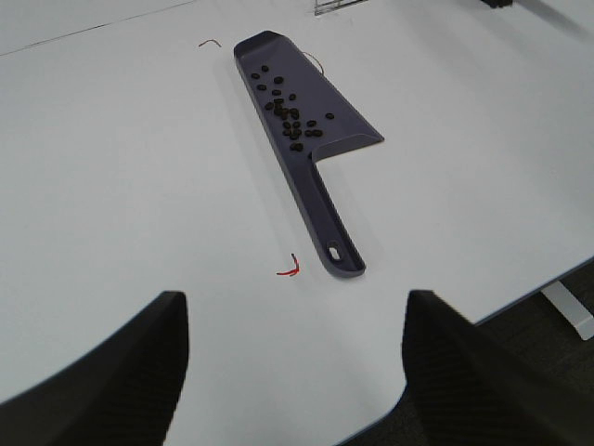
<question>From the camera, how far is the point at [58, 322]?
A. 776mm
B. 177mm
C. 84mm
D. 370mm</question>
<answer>D</answer>
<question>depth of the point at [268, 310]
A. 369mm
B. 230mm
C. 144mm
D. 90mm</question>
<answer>A</answer>
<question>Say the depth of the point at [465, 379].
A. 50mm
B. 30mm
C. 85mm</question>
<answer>C</answer>
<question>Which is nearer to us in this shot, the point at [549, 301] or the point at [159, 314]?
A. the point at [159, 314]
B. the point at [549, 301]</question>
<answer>A</answer>
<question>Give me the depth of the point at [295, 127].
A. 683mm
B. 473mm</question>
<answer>B</answer>
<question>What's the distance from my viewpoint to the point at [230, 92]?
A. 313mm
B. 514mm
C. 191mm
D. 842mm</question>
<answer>B</answer>
